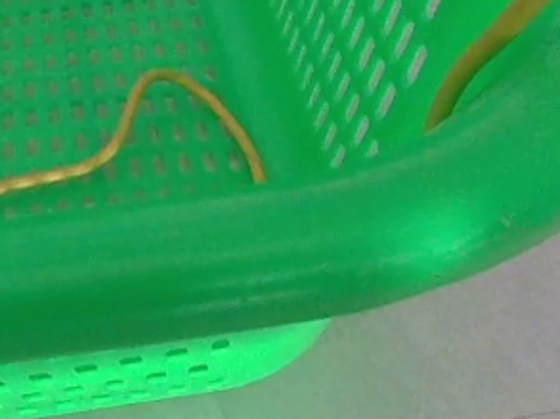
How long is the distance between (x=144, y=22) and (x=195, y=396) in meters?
0.125

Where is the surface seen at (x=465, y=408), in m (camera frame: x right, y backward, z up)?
(0.038, -0.165, -0.042)

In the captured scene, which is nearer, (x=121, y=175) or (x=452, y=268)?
(x=452, y=268)

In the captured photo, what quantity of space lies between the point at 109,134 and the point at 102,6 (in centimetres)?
5.9

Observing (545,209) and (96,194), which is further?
(96,194)

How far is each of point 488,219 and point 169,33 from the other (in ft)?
0.560

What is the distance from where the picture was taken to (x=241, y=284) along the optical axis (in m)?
0.072

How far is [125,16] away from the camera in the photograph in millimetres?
234

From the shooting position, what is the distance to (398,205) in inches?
3.03

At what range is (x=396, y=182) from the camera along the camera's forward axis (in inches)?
3.09

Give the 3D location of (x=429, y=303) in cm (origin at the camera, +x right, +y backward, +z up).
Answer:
(3.4, -18.1, -2.2)

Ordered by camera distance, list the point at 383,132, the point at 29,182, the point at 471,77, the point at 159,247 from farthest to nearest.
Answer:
the point at 29,182 > the point at 383,132 > the point at 471,77 > the point at 159,247

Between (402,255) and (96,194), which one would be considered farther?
(96,194)

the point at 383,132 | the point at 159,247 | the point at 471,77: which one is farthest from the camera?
the point at 383,132

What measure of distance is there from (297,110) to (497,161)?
0.119 meters

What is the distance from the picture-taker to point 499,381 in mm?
170

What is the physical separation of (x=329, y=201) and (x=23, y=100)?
0.515 feet

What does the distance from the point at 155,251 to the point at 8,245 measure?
15mm

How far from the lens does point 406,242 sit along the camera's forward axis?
0.076m

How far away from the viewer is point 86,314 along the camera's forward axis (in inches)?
2.76

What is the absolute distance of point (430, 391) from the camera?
0.548 feet

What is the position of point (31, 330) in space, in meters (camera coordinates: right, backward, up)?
(-0.024, -0.069, -0.012)

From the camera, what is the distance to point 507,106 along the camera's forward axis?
0.086 meters
